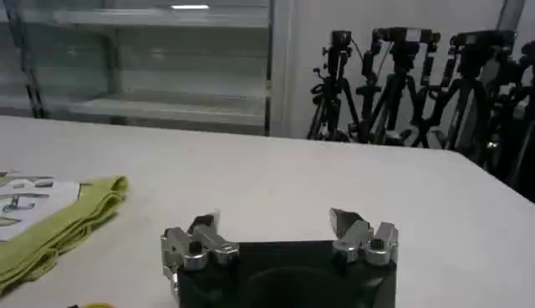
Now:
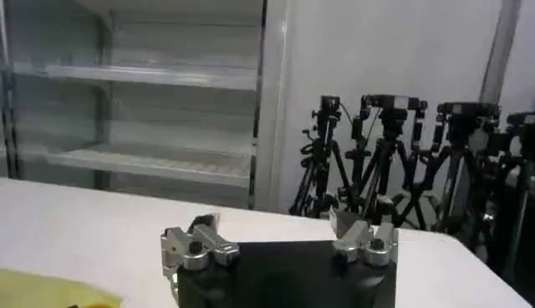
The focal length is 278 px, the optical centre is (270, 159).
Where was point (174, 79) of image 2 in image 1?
[184, 20]
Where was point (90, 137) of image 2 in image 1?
[103, 87]
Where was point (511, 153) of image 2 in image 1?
[522, 84]
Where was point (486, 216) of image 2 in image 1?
[490, 144]
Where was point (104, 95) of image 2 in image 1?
[111, 43]
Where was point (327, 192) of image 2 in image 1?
[338, 129]
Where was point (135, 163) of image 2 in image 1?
[152, 108]
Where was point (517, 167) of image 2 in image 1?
[527, 98]
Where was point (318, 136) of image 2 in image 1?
[328, 74]
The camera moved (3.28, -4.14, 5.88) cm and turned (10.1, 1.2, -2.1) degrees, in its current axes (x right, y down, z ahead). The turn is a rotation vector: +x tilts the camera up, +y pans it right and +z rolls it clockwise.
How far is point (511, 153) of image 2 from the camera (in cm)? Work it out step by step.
In image 1: (522, 84)
Lens distortion: small
With the camera's turn undone = (522, 84) rotated by (-10.1, -1.2, 2.1) degrees = (506, 144)
Shift in y = 144 − 153 = -9 px, too small to triangulate
Depth ≈ 109.1 cm
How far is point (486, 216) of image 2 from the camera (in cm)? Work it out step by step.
In image 1: (490, 144)
Lens distortion: small
With the camera's turn undone = (490, 144) rotated by (-10.1, -1.2, 2.1) degrees = (482, 201)
Shift in y = 201 − 216 = -15 px
Pixels from centre = 201 − 159 = 42 px
Depth = (focal length × move down − pixels from centre × move ahead) / shift = (278 × (-4.14) − 42 × 5.88) / (-15) = (-1150.92 − 246.96) / (-15) = -1397.88 / (-15) = 93.2 cm
